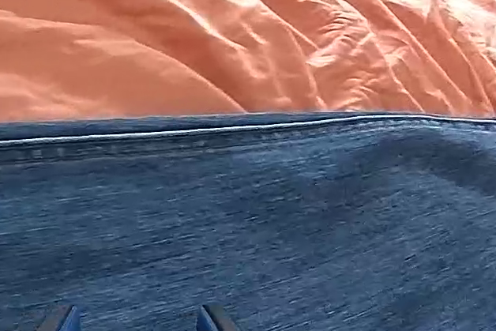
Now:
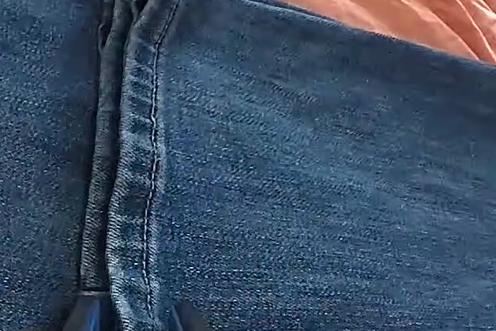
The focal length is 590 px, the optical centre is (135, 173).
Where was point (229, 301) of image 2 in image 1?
out of view
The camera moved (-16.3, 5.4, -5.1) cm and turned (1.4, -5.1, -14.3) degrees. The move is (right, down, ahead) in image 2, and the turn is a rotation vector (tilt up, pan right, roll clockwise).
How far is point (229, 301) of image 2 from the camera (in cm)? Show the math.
Match in image 1: out of view, so can't triangulate
Depth by eye ≈ 17.3 cm
